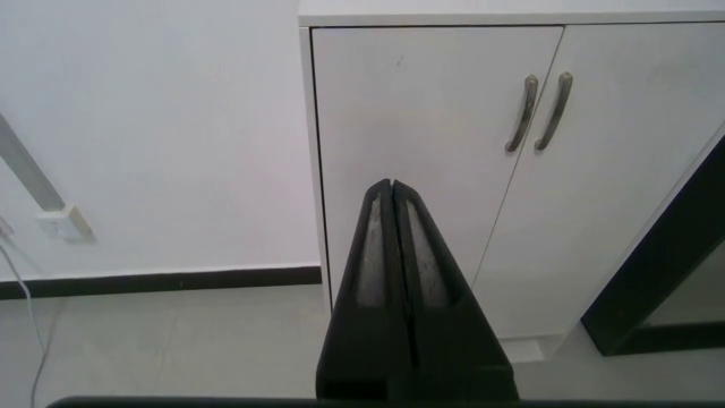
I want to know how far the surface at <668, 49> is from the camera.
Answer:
roughly 34.3 centimeters
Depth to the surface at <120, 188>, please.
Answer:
roughly 69.4 centimeters
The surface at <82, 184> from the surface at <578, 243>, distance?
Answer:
roughly 84.9 centimeters
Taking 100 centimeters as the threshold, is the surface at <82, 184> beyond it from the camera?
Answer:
no
